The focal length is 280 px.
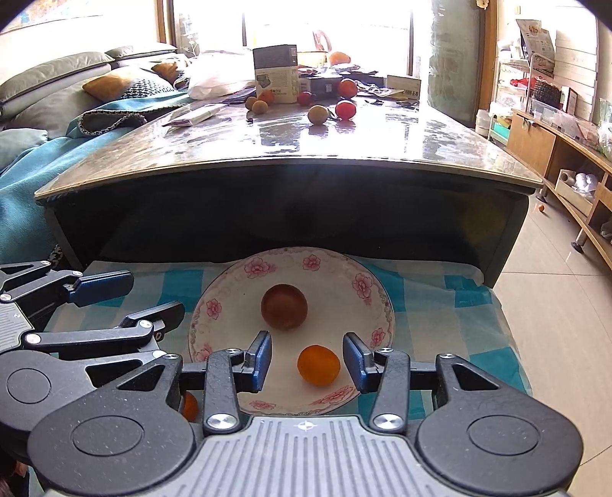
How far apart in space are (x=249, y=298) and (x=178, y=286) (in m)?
0.097

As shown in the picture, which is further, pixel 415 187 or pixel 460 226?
pixel 460 226

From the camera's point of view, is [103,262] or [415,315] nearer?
[415,315]

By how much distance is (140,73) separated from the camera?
0.933 metres

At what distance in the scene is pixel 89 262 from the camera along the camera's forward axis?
1.197 ft

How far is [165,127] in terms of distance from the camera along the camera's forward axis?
1.390 feet

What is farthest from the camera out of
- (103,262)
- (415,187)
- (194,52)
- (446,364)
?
(194,52)

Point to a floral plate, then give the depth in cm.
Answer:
(373, 302), 26.0 cm

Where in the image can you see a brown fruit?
[284, 307]

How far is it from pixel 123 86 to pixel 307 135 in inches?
46.23

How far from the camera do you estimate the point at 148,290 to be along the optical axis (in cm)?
31.9

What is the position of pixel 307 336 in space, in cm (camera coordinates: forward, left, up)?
(26.1, -0.1, -6.2)

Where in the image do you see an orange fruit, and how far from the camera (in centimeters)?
[318,364], 21.3 centimeters

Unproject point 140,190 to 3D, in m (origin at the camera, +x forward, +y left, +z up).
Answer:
(0.263, 0.181, 0.087)

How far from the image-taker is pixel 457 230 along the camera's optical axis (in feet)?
0.914

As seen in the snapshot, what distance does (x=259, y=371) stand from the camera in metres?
0.099

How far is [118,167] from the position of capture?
26.5cm

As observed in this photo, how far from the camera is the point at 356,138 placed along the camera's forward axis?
269 mm

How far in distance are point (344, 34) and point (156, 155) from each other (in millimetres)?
2699

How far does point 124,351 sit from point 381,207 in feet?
0.808
